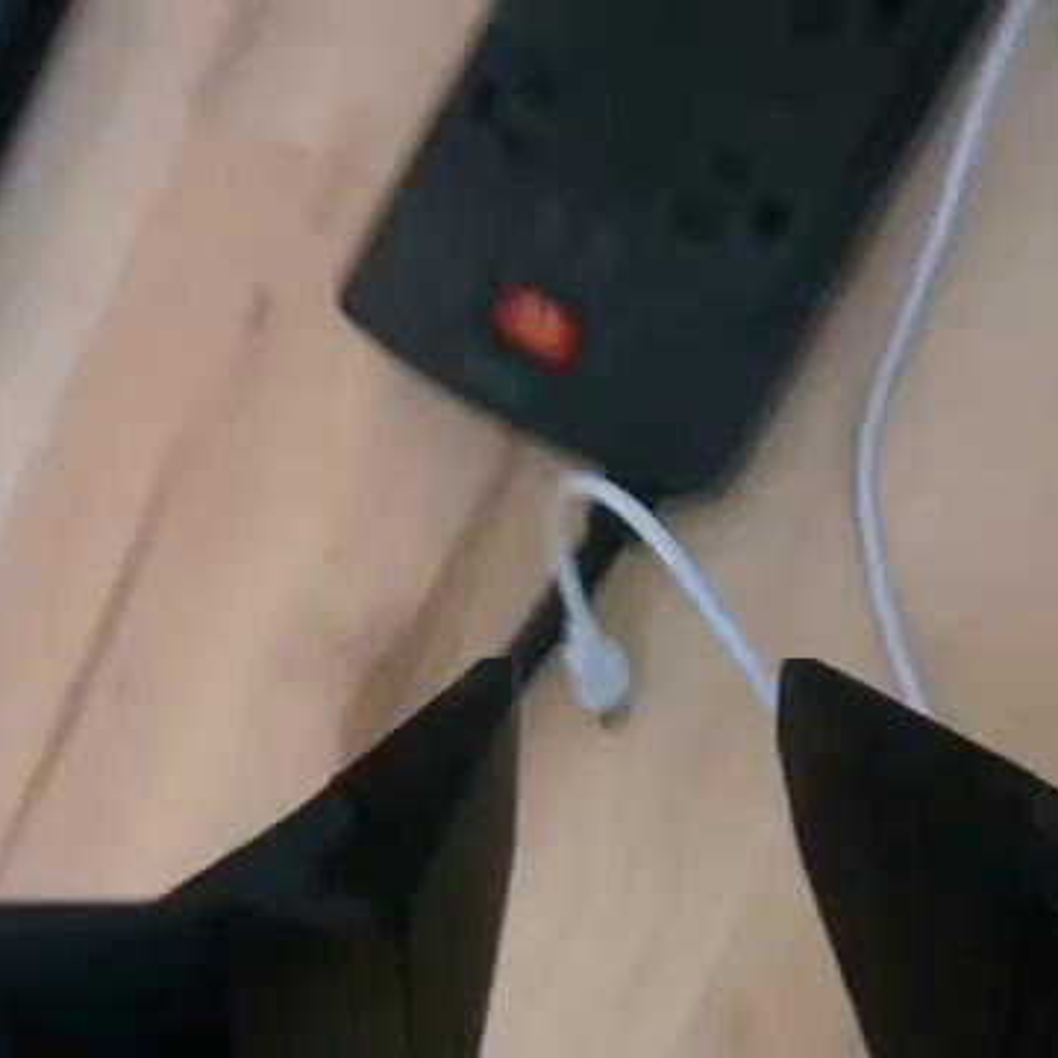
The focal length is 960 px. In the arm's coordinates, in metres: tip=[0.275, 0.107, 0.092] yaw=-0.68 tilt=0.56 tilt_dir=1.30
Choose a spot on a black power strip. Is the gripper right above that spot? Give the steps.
Black power strip: at (665, 148)
Going straight down, the gripper lands at: (728, 699)
Gap right in the image ≈ -0.006 m
Gap up in the image ≈ 0.108 m
Image right, in the arm's axes = (cos(yaw), sin(yaw)) = (cos(-0.68), sin(-0.68)) = (0.778, -0.629)
Image up, in the arm's axes = (-sin(yaw), cos(yaw)) = (0.629, 0.778)
Move = gap right × image right + gap up × image up = -0.006 × (0.778, -0.629) + 0.108 × (0.629, 0.778) = (0.063, 0.088) m
Target = tip + move = (0.275, 0.107) + (0.063, 0.088) = (0.338, 0.195) m
Length of the move = √(0.063² + 0.088²) = 0.108 m
Lined up (within 0.02 m)? 0.108 ≥ 0.02, so no
